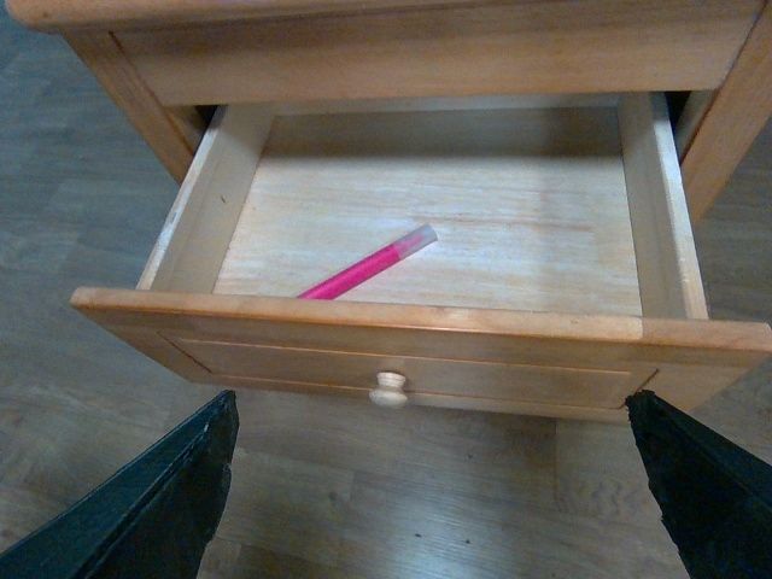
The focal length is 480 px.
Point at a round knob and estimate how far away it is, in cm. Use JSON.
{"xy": [390, 397], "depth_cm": 28.8}
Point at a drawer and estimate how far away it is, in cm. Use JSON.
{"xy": [553, 302], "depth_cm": 34.8}
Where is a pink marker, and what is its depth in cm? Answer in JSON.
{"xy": [395, 252], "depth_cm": 37.9}
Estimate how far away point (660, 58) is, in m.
0.268
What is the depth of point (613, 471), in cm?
55.7
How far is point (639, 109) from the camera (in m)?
0.358
